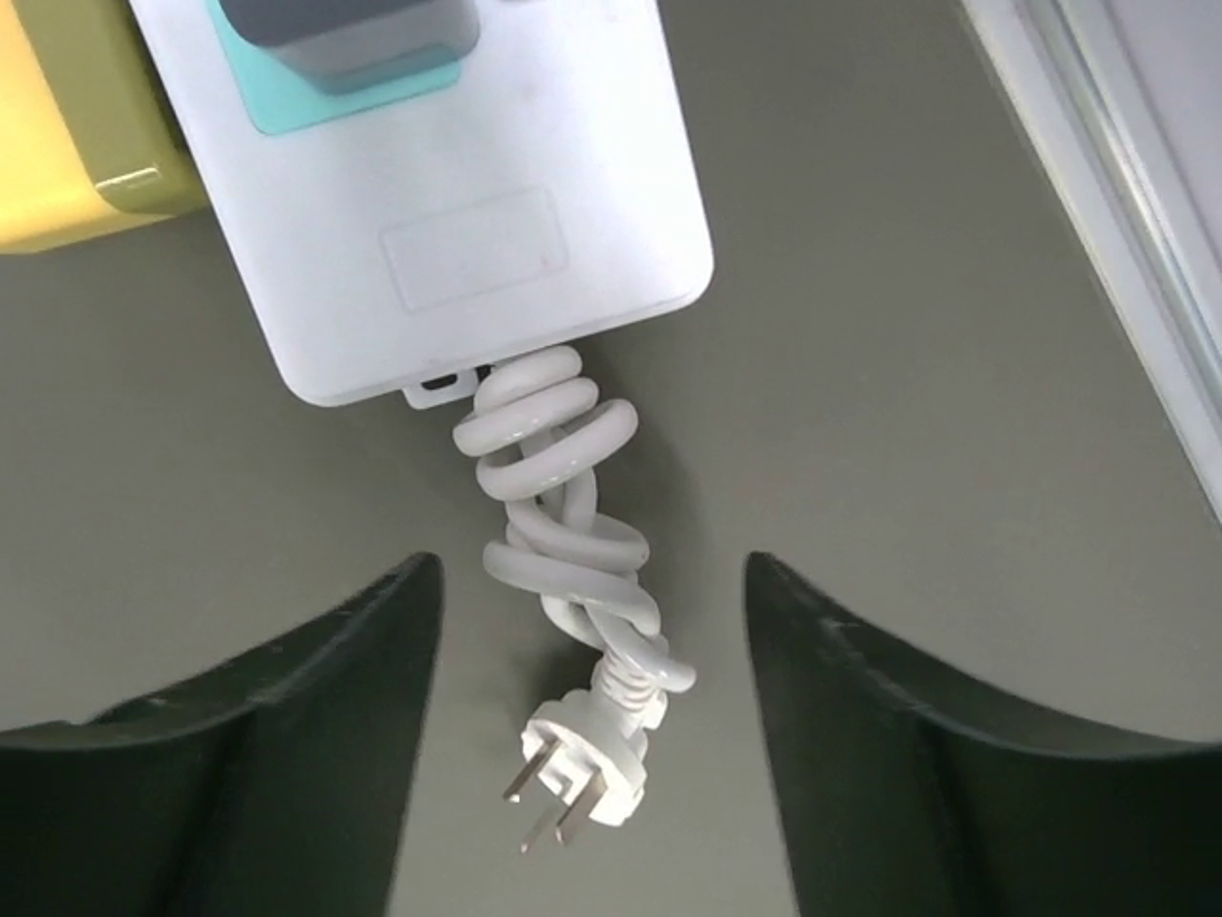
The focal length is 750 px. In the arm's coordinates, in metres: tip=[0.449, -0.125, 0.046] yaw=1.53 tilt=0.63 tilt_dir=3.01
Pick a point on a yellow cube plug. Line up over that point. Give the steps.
Yellow cube plug: pixel (77, 144)
Spot straight below the gripper: (592, 561)
Error right in the image ≈ -0.090 m
Error up in the image ≈ 0.078 m
Image right, in the arm's axes = (cos(yaw), sin(yaw)) = (cos(1.53), sin(1.53)) = (0.041, 0.999)
Image up, in the arm's axes = (-sin(yaw), cos(yaw)) = (-0.999, 0.041)
Move = error right × image right + error up × image up = -0.090 × (0.041, 0.999) + 0.078 × (-0.999, 0.041) = (-0.082, -0.087) m
Target = tip + move = (0.449, -0.125) + (-0.082, -0.087) = (0.367, -0.212) m
Length of the move = √((-0.082)² + (-0.087)²) = 0.120 m
Lined up to begin with (within 0.02 m)? 0.120 ≥ 0.02, so no
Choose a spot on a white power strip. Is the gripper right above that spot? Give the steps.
White power strip: pixel (457, 211)
Spot straight below the gripper: (592, 561)
Error right in the image ≈ -0.025 m
Error up in the image ≈ 0.067 m
Image right, in the arm's axes = (cos(yaw), sin(yaw)) = (cos(1.53), sin(1.53)) = (0.041, 0.999)
Image up, in the arm's axes = (-sin(yaw), cos(yaw)) = (-0.999, 0.041)
Move = error right × image right + error up × image up = -0.025 × (0.041, 0.999) + 0.067 × (-0.999, 0.041) = (-0.068, -0.022) m
Target = tip + move = (0.449, -0.125) + (-0.068, -0.022) = (0.381, -0.147) m
Length of the move = √((-0.068)² + (-0.022)²) = 0.071 m
Lined up (within 0.02 m)? 0.071 ≥ 0.02, so no
